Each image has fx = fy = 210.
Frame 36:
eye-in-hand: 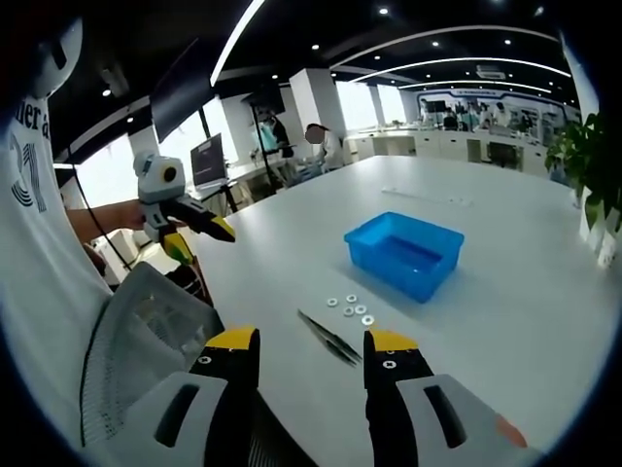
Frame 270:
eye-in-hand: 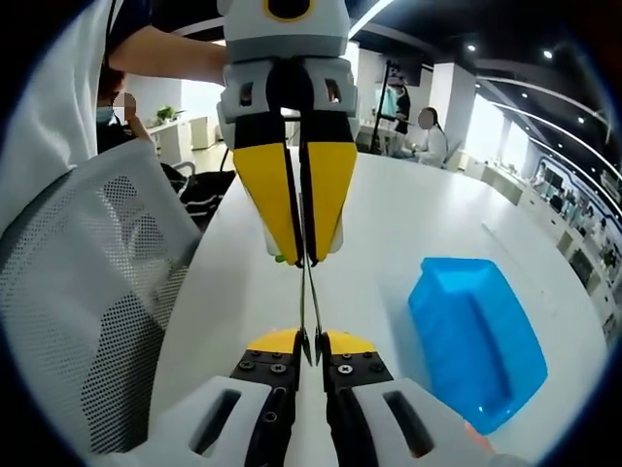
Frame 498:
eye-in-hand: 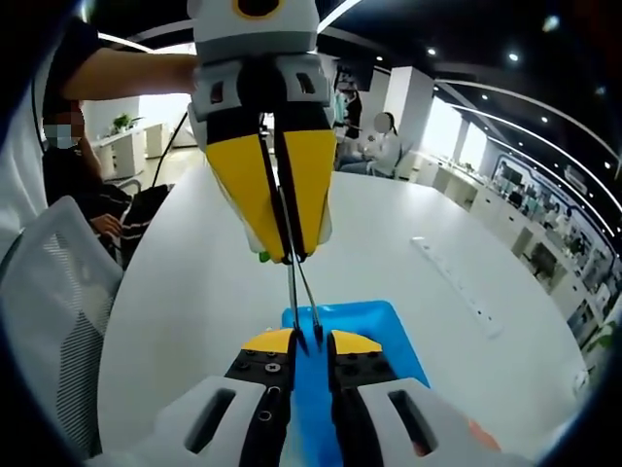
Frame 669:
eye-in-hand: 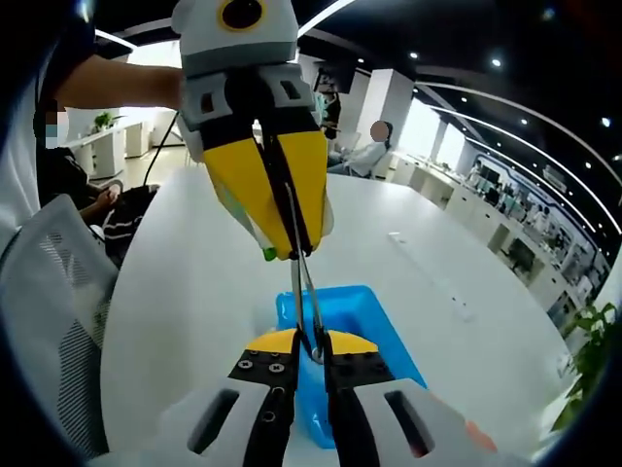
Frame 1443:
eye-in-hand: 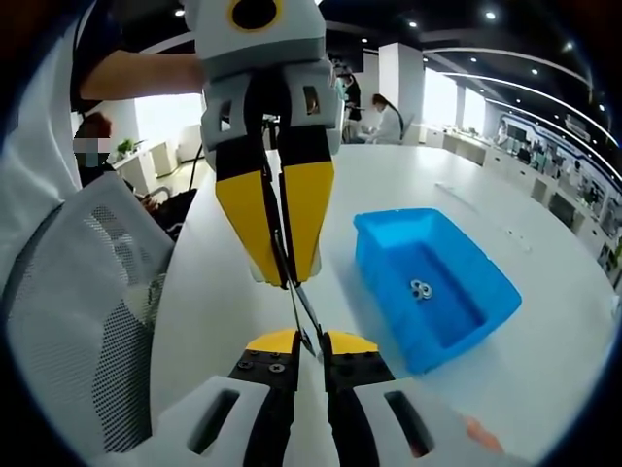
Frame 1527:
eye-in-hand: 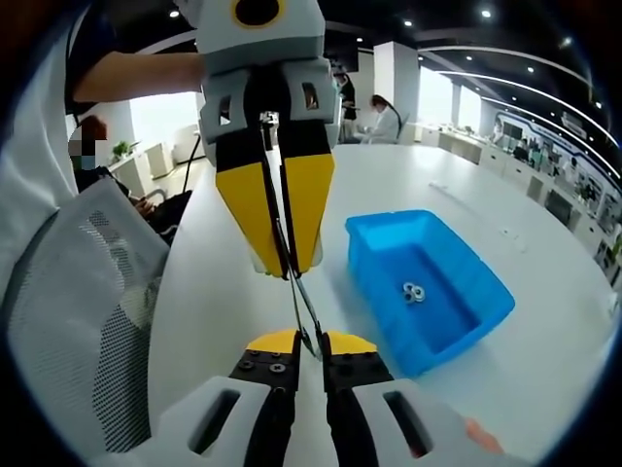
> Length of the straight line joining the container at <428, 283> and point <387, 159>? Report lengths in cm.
The container at <428, 283> and point <387, 159> are 52.7 cm apart.
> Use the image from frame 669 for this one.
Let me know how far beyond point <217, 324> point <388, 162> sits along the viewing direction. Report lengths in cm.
The extra depth of point <388, 162> over point <217, 324> is 355.6 cm.
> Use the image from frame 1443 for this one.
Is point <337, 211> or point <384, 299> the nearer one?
Measured from the camera, the closer of point <337, 211> and point <384, 299> is point <384, 299>.
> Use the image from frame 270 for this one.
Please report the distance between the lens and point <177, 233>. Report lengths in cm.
The z-distance from the camera to point <177, 233> is 21.6 cm.
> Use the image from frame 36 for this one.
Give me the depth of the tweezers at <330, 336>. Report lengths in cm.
In camera coordinates, the tweezers at <330, 336> have a depth of 23.3 cm.
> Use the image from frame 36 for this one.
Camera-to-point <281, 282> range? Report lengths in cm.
The depth at point <281, 282> is 35.3 cm.
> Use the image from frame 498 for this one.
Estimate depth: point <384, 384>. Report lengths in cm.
The distance from the camera to point <384, 384> is 5.4 cm.
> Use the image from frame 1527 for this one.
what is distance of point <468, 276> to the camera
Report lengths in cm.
The z-distance from the camera to point <468, 276> is 17.3 cm.
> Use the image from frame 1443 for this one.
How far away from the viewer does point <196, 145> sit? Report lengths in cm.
The z-distance from the camera to point <196, 145> is 346.1 cm.
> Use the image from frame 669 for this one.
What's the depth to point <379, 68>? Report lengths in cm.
The estimated depth of point <379, 68> from the camera is 306.4 cm.
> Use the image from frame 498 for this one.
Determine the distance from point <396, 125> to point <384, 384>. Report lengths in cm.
Between point <396, 125> and point <384, 384>, the distance is 425.4 cm.
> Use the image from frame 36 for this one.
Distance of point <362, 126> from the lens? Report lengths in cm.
The depth at point <362, 126> is 449.8 cm.
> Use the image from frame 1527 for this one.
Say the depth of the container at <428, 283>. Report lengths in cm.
The container at <428, 283> is at a depth of 20.4 cm.
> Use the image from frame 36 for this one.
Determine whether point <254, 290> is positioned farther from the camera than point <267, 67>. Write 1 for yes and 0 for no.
0
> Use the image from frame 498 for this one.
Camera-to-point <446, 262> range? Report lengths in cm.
Point <446, 262> sits 40.0 cm from the camera.
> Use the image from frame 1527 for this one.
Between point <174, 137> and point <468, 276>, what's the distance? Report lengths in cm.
Point <174, 137> and point <468, 276> are 466.5 cm apart.
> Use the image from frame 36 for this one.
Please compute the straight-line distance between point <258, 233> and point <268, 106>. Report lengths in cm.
Going straight from point <258, 233> to point <268, 106> covers 171.6 cm.
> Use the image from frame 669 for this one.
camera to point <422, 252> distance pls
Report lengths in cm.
Point <422, 252> lies at roughly 47.6 cm from the camera.
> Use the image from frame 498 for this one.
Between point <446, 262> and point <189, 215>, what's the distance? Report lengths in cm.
Point <446, 262> and point <189, 215> are 57.3 cm apart.
